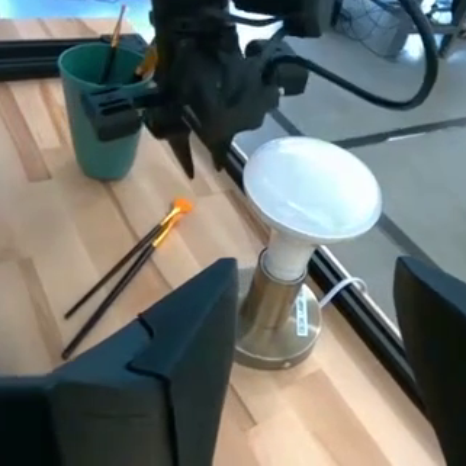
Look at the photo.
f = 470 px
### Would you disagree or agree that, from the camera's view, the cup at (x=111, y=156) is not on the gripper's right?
agree

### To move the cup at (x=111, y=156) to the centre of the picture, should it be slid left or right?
right

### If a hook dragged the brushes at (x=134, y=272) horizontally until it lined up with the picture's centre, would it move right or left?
right

